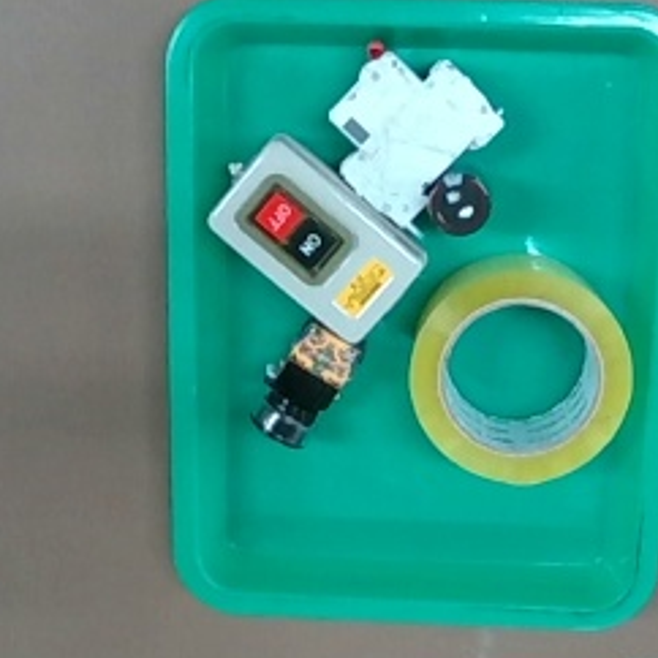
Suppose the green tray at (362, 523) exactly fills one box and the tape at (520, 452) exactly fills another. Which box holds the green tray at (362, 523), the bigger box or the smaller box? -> the bigger box
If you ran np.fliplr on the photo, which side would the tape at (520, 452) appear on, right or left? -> left
